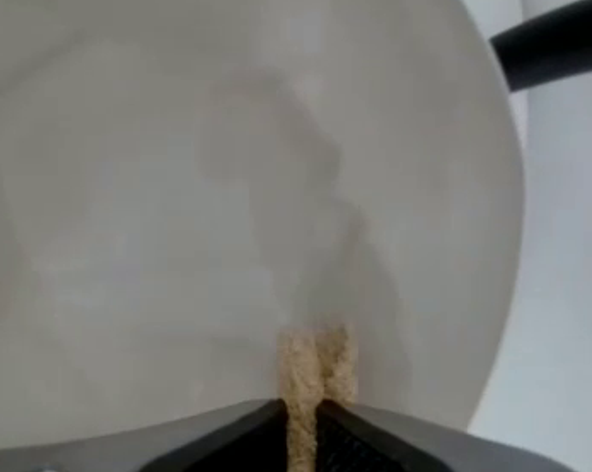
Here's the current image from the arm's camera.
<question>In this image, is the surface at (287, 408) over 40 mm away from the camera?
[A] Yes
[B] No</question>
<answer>[A]</answer>
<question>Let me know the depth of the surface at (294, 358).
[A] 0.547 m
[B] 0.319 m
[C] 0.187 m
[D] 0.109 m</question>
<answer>[D]</answer>
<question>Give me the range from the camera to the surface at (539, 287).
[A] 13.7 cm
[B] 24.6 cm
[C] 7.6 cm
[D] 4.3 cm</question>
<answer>[A]</answer>
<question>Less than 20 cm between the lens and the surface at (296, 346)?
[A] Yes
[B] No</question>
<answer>[A]</answer>
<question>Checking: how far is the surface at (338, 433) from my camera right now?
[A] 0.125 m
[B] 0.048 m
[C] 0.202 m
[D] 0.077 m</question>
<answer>[D]</answer>
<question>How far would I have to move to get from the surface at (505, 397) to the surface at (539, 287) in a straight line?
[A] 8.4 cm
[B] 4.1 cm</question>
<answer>[A]</answer>
